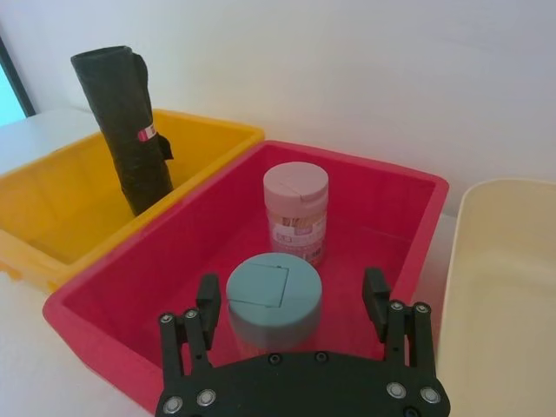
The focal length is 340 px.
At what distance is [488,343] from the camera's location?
23.4 centimetres

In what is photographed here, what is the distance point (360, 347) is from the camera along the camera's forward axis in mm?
236

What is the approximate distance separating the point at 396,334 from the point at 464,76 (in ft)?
0.783

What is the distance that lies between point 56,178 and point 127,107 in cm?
12.3

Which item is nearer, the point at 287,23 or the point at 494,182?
the point at 494,182

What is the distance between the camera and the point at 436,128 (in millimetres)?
314

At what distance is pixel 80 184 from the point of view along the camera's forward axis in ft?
1.180

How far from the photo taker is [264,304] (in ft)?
0.544

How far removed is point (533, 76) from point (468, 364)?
21.8 centimetres

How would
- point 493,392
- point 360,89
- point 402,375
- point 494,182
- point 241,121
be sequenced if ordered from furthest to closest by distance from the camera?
point 241,121 > point 360,89 > point 494,182 > point 493,392 > point 402,375

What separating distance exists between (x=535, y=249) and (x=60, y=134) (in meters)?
0.635

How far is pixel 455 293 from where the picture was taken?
26.5 centimetres

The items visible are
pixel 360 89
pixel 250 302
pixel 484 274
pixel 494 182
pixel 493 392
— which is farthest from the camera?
pixel 360 89

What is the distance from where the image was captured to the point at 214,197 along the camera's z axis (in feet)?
0.942

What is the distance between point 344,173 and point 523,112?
0.493 ft

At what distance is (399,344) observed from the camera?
13.3 centimetres

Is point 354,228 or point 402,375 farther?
point 354,228

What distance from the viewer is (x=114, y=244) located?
225mm

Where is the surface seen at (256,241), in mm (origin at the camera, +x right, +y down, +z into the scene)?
(-21, 31, 319)

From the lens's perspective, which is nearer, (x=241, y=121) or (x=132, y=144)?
(x=132, y=144)

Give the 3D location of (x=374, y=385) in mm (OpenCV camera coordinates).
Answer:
(29, 53, 102)

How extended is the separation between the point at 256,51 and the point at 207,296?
0.968 ft

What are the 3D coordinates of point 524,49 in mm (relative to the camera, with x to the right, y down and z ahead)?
(182, -119, 251)
